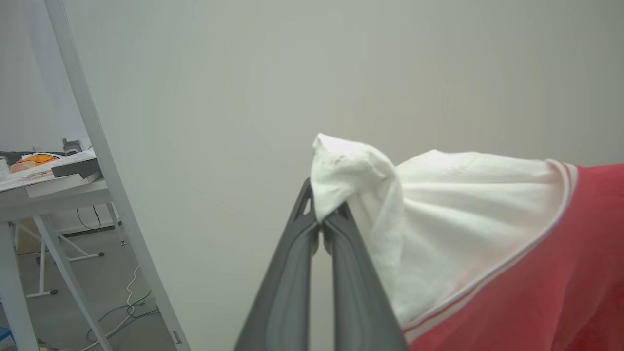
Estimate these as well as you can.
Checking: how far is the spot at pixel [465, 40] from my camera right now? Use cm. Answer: 35.0 centimeters.
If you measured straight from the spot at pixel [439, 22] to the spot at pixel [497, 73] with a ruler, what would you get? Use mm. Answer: 128 millimeters.
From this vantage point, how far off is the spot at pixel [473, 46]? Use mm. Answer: 354 millimeters.
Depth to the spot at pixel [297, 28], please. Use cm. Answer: 32.4 centimeters.
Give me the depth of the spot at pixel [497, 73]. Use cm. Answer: 36.8 centimeters.
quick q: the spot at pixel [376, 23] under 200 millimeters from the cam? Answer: No.
